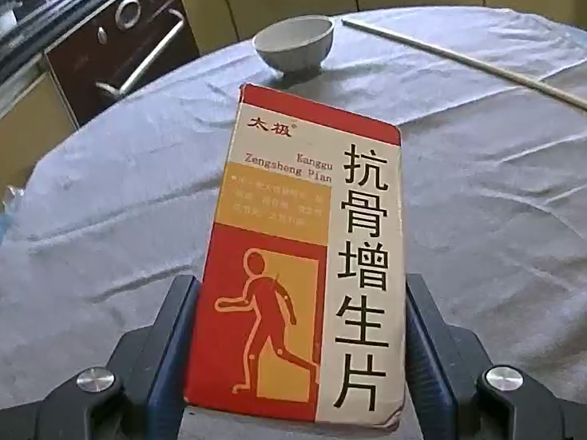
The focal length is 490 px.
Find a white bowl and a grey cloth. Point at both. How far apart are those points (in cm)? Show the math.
White bowl: pixel (291, 46), depth ~ 62.2 cm
Grey cloth: pixel (540, 212), depth ~ 36.0 cm
Offset in the image plane ~ 27.6 cm
Depth offset = 62.2 - 36.0 = 26.2 cm
Distance = sqrt(offset in the image plane**2 + depth offset**2) = sqrt(27.6**2 + 26.2**2) = 38.1 cm
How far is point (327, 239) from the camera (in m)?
0.11
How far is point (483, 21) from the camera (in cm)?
68.5
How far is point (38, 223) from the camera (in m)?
0.52
